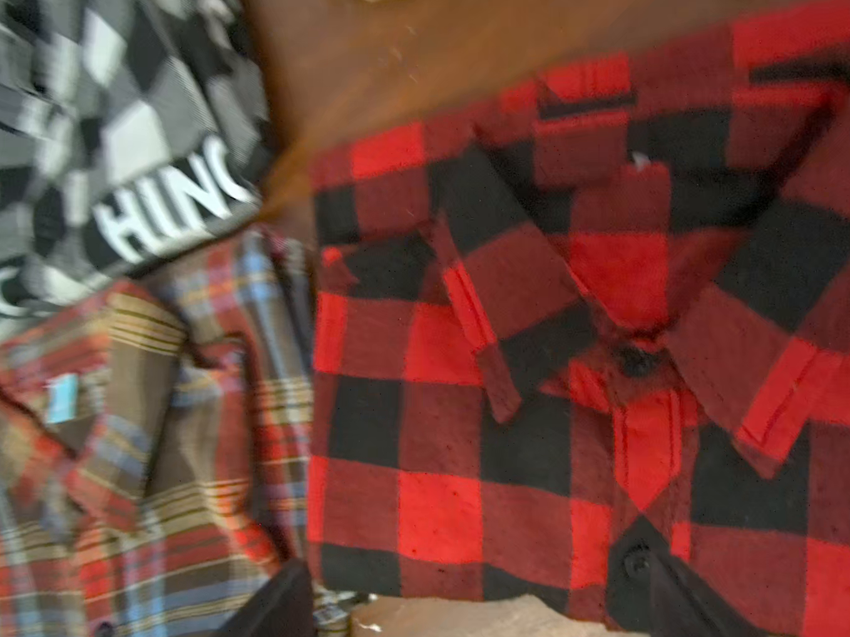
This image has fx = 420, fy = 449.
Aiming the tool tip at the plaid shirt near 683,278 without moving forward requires 0.098 m to the right and 0.030 m up.
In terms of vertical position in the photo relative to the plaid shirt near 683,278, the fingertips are further down.
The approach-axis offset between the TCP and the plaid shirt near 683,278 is 0.110 m.
